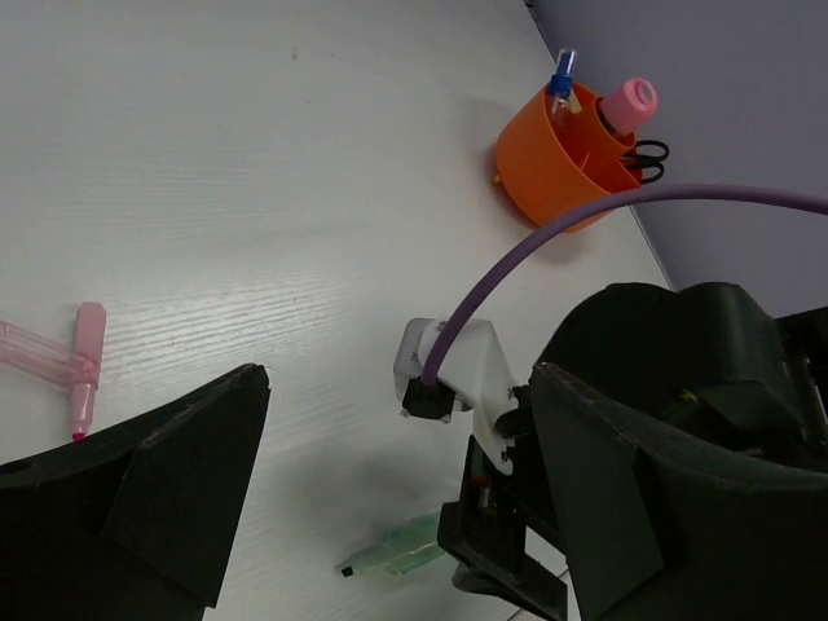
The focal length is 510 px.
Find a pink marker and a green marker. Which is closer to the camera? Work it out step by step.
Pink marker: pixel (91, 322), depth: about 27.3 cm
Green marker: pixel (409, 546), depth: about 34.1 cm
Comparison: 27.3 < 34.1
Closer to the camera: pink marker
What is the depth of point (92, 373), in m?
0.26
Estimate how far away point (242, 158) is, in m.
0.39
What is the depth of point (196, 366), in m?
0.31
